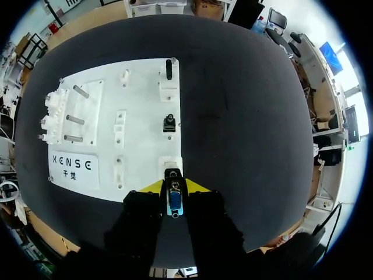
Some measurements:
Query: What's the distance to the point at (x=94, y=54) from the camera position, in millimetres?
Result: 197 mm
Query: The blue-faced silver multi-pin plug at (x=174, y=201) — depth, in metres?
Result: 0.097 m
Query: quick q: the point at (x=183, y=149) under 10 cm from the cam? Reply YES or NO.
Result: NO
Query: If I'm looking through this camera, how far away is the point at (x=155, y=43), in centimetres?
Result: 21.1 cm
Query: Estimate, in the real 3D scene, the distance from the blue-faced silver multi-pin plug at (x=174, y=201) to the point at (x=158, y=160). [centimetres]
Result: 8.7 cm
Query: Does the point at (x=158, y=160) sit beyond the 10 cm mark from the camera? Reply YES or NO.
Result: YES
